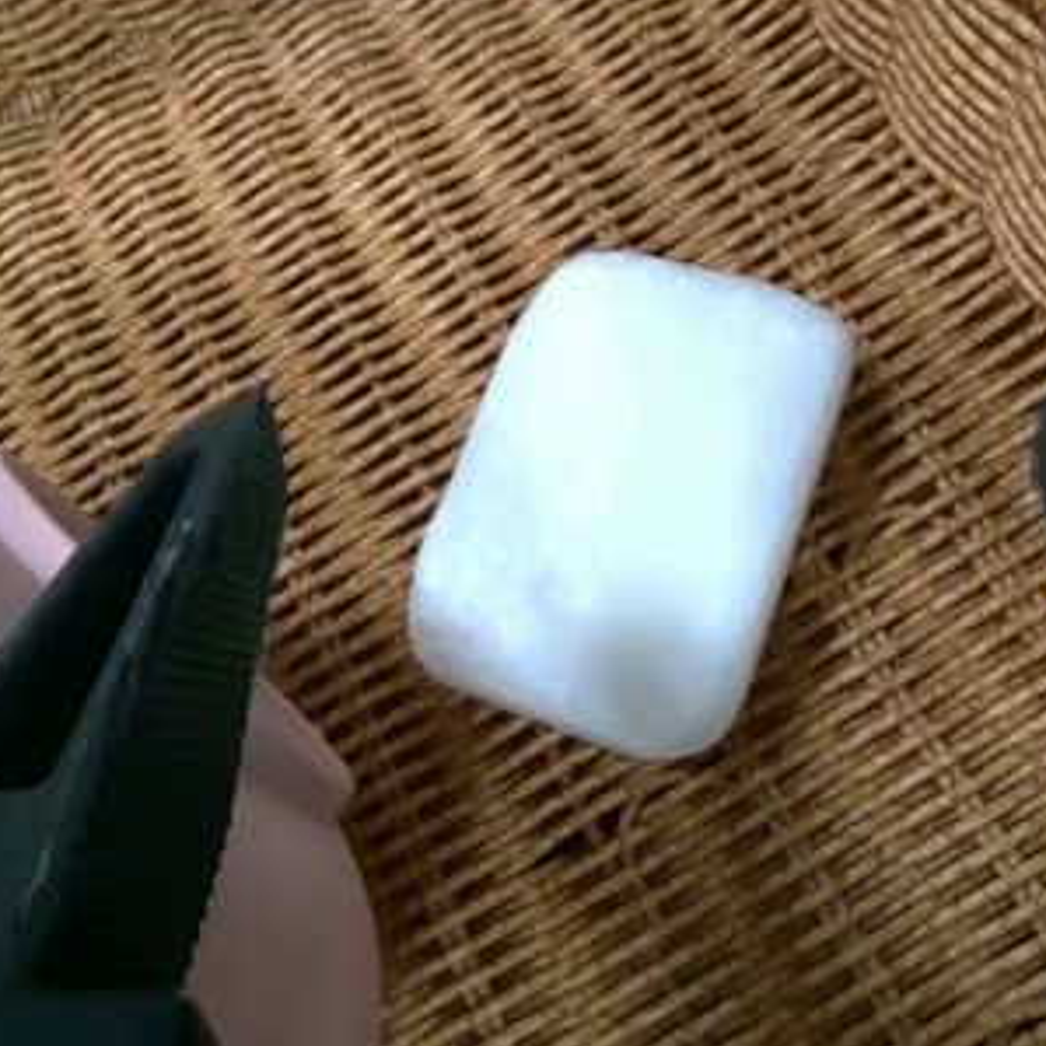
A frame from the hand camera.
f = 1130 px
If each object's y is its pixel distance from the top edge of the image, which is farther from zero, the white soap bar or the basket weave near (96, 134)?
Answer:
The white soap bar
From the camera's view, would pushing the basket weave on its left side make it slide toward the white soap bar?
Answer:
Yes
Taking the top-left corner as the origin, which would have the maximum y pixel coordinate, the basket weave or the white soap bar?
Answer:
The white soap bar
If this photo were mirrored by mistake, on which side of the white soap bar would the basket weave appear, left or right?
Answer:
Right
